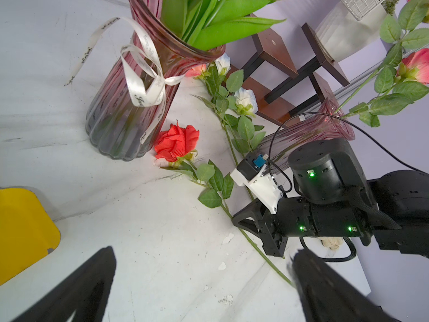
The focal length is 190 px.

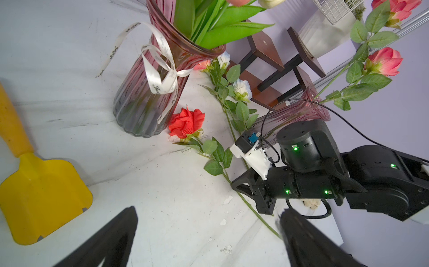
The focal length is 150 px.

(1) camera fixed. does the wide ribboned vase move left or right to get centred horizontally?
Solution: right
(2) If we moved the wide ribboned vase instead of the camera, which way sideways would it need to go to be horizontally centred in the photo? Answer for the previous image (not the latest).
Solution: right
